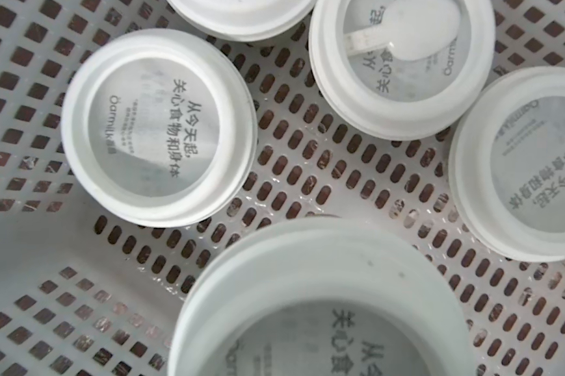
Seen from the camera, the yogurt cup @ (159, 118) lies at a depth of seventeen centimetres.
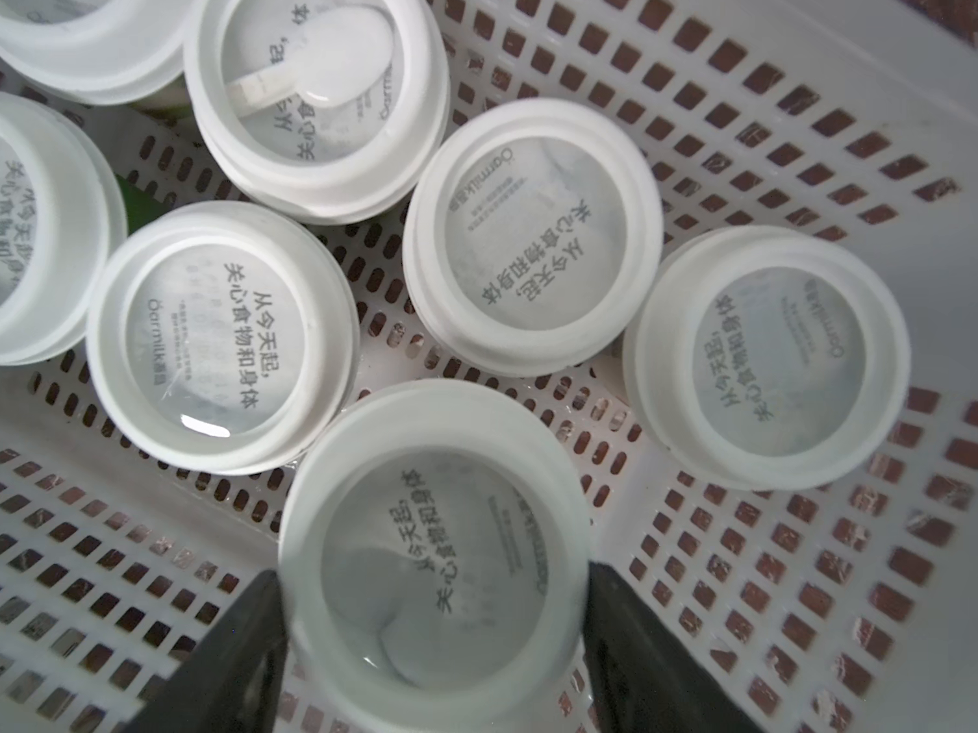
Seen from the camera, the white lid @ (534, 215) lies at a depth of twelve centimetres.
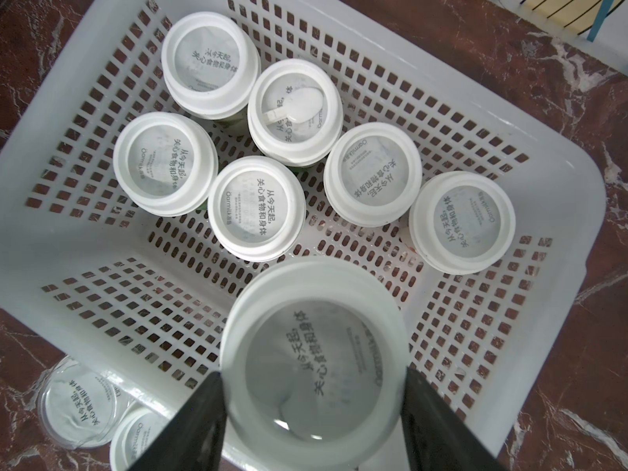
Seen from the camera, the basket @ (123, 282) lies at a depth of twenty-two centimetres.
